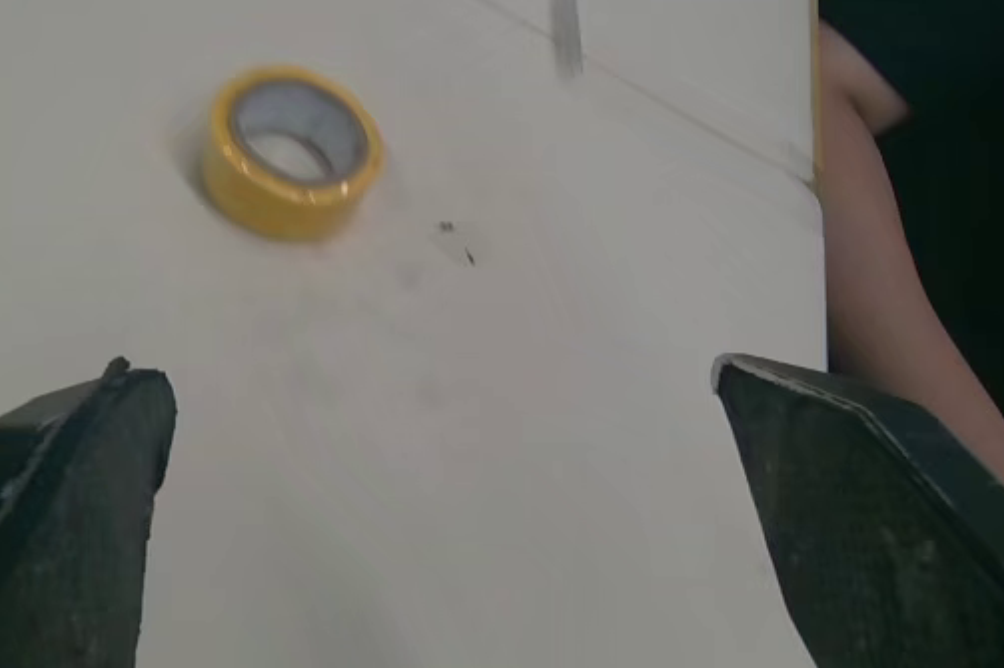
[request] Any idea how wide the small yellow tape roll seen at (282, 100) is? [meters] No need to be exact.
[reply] 0.04 m.
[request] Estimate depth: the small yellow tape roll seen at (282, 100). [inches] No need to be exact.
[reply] 8 in.
